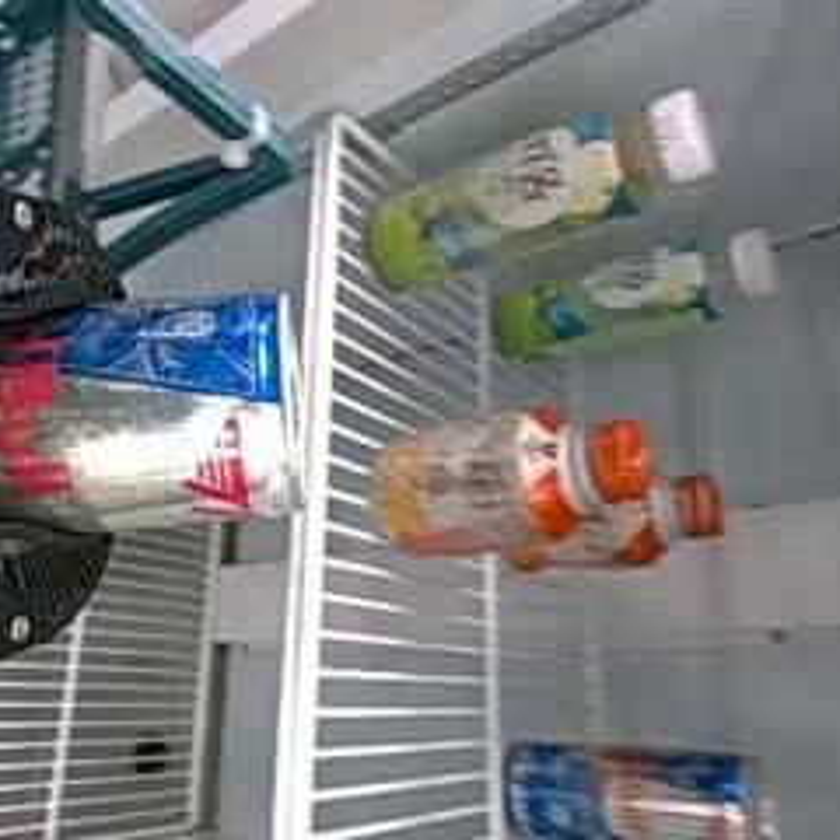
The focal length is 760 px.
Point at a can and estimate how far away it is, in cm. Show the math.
Position in the image: (589, 792)
Edges: (505, 791), (764, 791)
Apparent span = 764 − 505 = 259 px
True span ≈ 13.4 cm
Distance from the camera = focal length × true span ÷ apparent span = 760 × 13.4 ÷ 259 = 39.3 cm
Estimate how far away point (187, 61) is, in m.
0.229
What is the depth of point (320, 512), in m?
0.365
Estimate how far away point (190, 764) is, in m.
0.838
